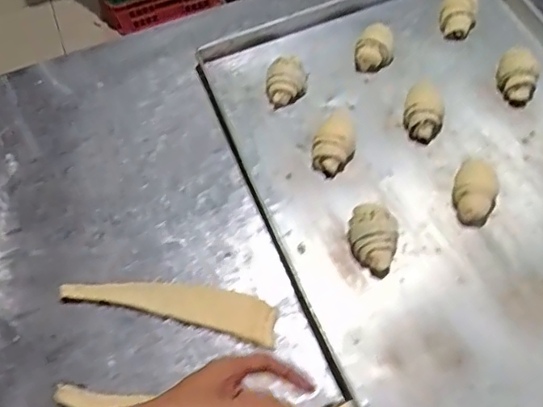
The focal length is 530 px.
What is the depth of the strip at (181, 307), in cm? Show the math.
Endpoints: (60, 286), (274, 338)
Real span ≈ 24.1 cm
Apparent span = sqrt((274 - 60)^2 + (338 - 286)^2) = 220 px
Distance = focal length * real span / apparent span = 530 * 24.1 / 220 = 58.1 cm
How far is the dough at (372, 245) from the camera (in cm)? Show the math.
Endpoints: (375, 203), (376, 277)
Real span ≈ 8.2 cm
Apparent span = sqrt((376 - 375)^2 + (277 - 203)^2) = 74 px
Distance = focal length * real span / apparent span = 530 * 8.2 / 74 = 58.7 cm
